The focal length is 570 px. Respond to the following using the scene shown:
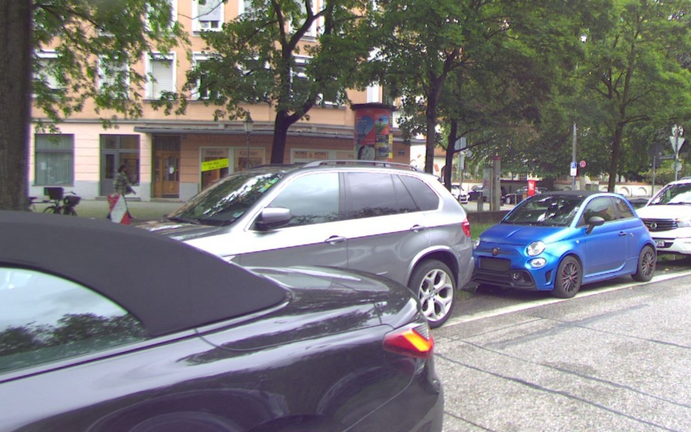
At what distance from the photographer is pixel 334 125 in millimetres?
30906

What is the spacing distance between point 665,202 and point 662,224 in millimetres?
1122

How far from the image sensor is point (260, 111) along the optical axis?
29.9 m

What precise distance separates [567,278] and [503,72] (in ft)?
23.6

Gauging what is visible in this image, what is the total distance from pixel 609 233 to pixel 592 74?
13929mm

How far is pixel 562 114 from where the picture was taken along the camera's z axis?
58.8ft

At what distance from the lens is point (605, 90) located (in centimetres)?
2182

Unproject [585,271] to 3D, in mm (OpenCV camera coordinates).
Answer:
(3487, 775, 7881)

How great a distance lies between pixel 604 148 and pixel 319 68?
35.9m

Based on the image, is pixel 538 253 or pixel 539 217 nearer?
pixel 538 253

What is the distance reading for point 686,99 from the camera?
18531 mm

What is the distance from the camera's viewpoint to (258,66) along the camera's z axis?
66.6 feet

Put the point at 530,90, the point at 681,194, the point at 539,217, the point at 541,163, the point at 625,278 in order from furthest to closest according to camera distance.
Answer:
the point at 541,163 > the point at 530,90 > the point at 681,194 > the point at 625,278 > the point at 539,217

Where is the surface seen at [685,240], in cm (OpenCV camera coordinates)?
(680, 49, 1066)

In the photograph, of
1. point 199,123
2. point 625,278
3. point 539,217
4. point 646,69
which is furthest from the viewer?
point 199,123

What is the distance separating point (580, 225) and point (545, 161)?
4110 centimetres

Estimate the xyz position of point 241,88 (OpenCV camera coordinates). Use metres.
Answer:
(-3.86, -4.63, 21.64)

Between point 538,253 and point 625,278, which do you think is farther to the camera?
point 625,278

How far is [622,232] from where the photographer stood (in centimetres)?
839

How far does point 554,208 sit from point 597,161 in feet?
124

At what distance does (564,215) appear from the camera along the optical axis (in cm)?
821

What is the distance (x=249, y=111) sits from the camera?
24.9 m

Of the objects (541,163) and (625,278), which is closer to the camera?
(625,278)
